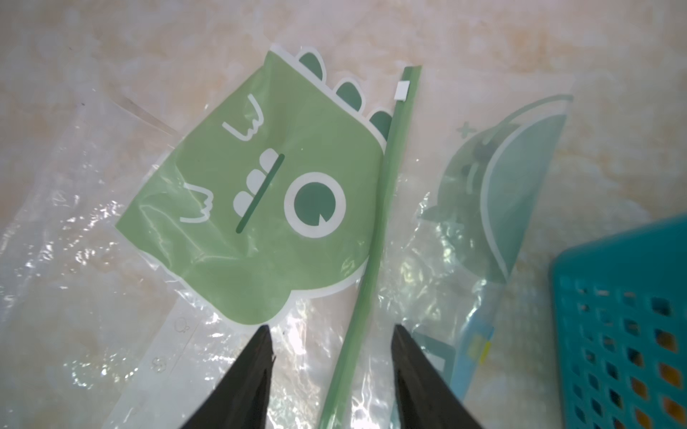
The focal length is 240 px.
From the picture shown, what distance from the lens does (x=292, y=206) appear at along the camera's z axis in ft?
0.56

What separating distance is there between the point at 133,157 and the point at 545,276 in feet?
1.01

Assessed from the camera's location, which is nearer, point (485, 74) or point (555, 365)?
point (555, 365)

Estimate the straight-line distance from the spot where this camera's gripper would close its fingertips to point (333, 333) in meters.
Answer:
0.07

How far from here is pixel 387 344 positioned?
15.7 centimetres

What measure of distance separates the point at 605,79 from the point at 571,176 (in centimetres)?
7.4

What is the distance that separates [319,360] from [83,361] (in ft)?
0.55

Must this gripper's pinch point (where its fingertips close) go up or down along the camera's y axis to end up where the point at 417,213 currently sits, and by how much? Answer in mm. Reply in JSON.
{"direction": "up", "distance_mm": 46}

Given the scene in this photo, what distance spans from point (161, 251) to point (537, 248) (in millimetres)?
259

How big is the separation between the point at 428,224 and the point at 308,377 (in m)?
0.12

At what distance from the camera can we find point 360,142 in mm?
176

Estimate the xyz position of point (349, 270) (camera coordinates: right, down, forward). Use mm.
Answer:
(10, 41, 165)

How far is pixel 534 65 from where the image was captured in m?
0.18

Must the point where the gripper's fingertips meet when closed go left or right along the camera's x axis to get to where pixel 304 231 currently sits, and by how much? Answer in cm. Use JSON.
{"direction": "left", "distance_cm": 2.2}

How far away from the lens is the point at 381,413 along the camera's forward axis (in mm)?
152

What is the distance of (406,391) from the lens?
0.263ft

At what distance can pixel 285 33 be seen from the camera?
19.3 centimetres

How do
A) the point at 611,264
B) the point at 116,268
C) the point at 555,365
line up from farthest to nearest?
the point at 116,268 > the point at 555,365 > the point at 611,264

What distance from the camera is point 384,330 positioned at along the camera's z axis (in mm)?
159

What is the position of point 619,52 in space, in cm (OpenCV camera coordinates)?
(20.9, -10.4, 17.5)

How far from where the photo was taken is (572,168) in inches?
6.53

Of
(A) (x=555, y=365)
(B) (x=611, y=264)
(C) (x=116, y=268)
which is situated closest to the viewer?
(B) (x=611, y=264)

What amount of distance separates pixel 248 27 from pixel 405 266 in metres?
0.21

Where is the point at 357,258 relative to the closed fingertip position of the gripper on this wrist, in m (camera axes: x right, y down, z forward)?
(0.014, -0.017, 0.070)

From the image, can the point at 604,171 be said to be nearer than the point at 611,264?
No

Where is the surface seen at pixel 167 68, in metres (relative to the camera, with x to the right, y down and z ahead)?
(-0.137, -0.105, 0.196)
